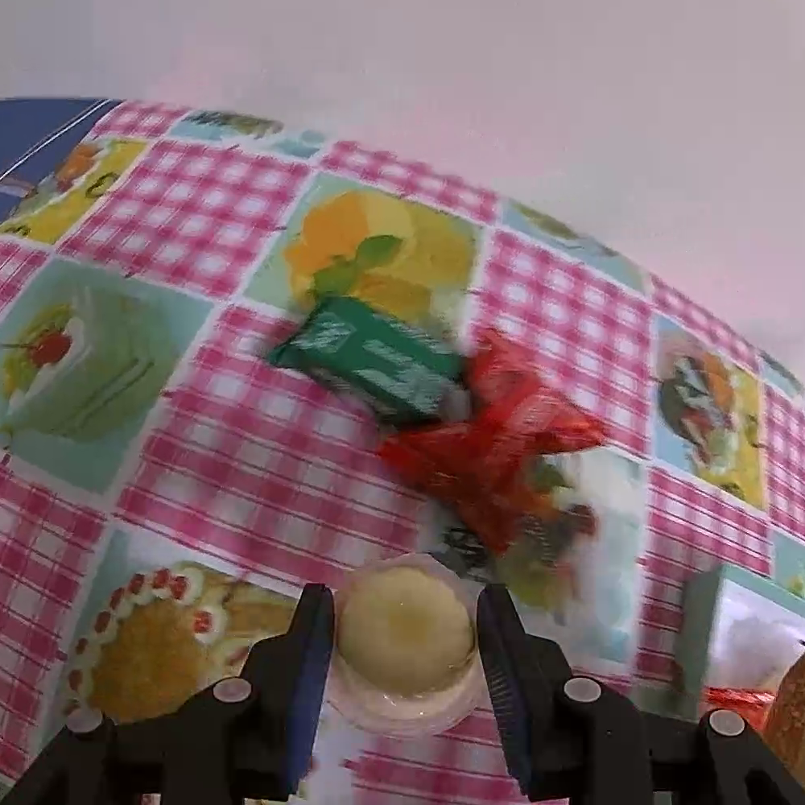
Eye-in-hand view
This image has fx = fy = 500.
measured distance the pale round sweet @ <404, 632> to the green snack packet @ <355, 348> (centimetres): 14.2
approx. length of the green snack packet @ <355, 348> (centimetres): 7.0
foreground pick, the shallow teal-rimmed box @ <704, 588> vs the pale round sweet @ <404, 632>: pale round sweet
